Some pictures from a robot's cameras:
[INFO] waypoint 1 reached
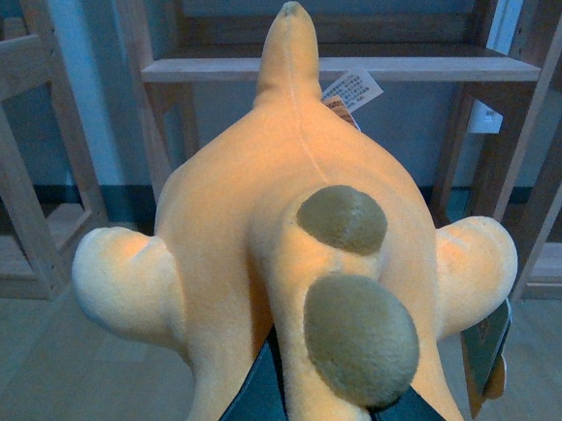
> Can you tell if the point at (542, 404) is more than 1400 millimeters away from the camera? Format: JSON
{"estimate": false}
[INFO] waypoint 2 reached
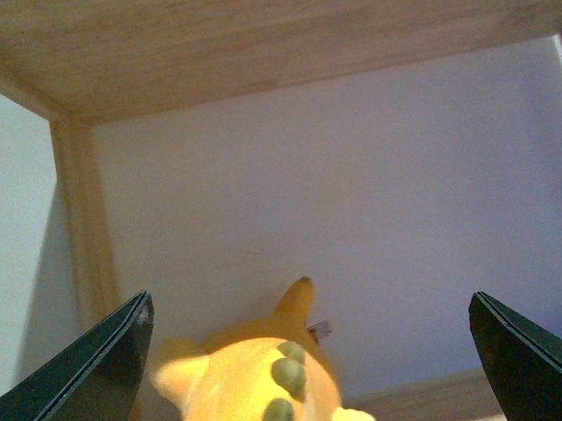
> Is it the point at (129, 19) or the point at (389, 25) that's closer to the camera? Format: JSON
{"estimate": "point at (129, 19)"}
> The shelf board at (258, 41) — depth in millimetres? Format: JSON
{"estimate_mm": 335}
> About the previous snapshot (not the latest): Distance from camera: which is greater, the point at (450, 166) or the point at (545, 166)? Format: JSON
{"estimate": "point at (450, 166)"}
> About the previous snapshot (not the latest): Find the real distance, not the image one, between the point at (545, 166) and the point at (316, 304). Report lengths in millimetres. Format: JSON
{"estimate_mm": 842}
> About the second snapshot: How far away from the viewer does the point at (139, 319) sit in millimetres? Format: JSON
{"estimate_mm": 91}
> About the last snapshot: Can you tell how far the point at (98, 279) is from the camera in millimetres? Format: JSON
{"estimate_mm": 396}
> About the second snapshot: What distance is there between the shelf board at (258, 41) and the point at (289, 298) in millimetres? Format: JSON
{"estimate_mm": 250}
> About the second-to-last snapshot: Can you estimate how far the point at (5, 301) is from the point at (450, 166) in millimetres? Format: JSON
{"estimate_mm": 1123}
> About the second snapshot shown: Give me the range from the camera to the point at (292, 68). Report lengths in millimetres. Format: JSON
{"estimate_mm": 406}
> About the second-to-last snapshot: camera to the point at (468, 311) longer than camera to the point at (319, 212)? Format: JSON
{"estimate": true}
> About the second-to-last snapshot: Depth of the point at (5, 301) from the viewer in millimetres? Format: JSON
{"estimate_mm": 840}
